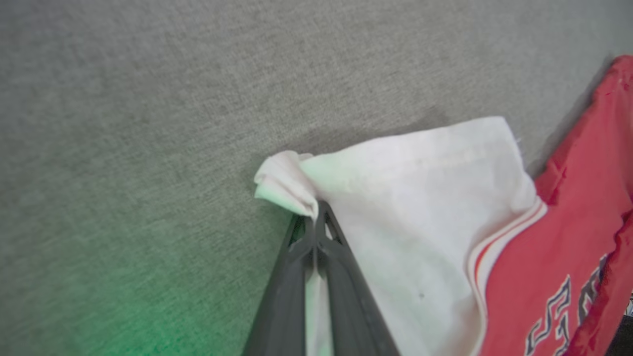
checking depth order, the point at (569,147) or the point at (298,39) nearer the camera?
The point at (298,39), I think.
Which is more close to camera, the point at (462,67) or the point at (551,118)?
The point at (462,67) is nearer.
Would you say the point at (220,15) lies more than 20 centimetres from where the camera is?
nope
